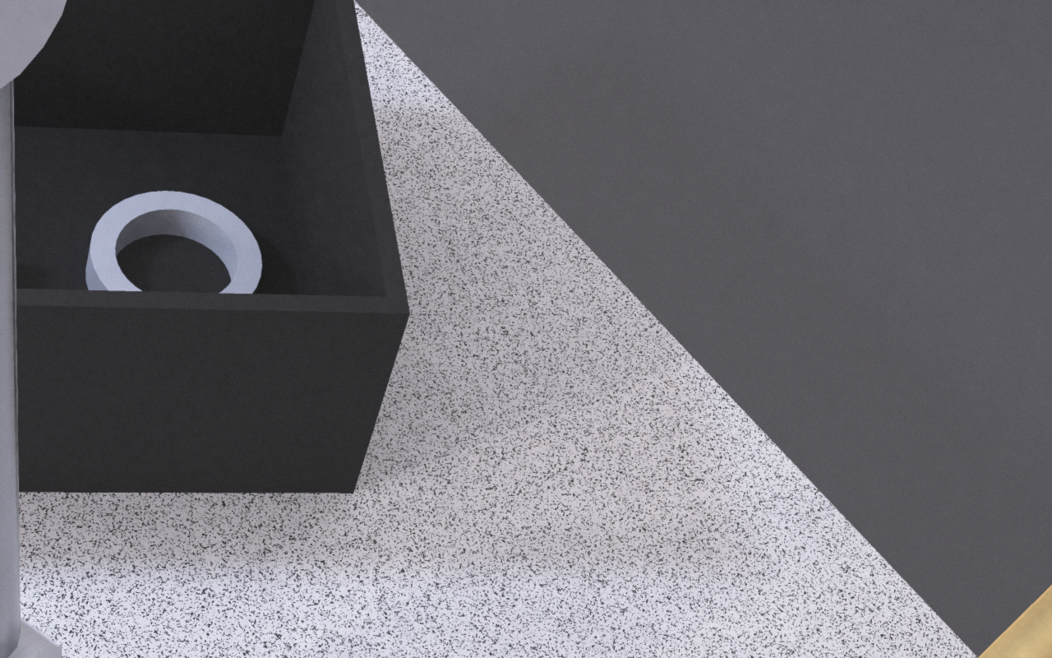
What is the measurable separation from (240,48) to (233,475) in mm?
297

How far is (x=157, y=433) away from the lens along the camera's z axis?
1.664 metres

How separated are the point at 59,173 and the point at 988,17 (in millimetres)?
1628

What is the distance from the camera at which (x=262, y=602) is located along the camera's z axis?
167.7cm

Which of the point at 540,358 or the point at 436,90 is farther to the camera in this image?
the point at 436,90

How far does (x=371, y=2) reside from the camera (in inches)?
118.90

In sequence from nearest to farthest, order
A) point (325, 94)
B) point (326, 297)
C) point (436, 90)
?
1. point (326, 297)
2. point (325, 94)
3. point (436, 90)

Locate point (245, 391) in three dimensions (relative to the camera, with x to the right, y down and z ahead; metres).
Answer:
(-0.159, 0.035, 1.647)

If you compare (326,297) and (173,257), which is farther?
(173,257)

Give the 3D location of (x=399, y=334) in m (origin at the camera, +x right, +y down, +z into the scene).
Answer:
(-0.071, 0.003, 1.629)

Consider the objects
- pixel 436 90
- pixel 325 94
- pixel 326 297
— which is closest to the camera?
pixel 326 297

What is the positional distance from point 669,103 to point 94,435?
1458 millimetres

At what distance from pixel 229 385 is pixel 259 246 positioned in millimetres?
223

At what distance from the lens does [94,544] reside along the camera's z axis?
1.675 metres

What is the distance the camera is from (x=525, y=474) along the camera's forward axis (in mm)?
1782

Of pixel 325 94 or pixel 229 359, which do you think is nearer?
pixel 229 359

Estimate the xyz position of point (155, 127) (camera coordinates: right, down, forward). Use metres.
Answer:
(-0.241, -0.131, 1.886)

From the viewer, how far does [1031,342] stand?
9.601ft

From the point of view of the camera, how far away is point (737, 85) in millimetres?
3069

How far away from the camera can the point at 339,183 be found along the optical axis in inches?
68.54

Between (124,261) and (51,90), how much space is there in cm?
12.5

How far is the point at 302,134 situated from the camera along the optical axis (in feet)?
6.069

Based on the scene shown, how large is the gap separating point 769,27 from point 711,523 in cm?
142.8
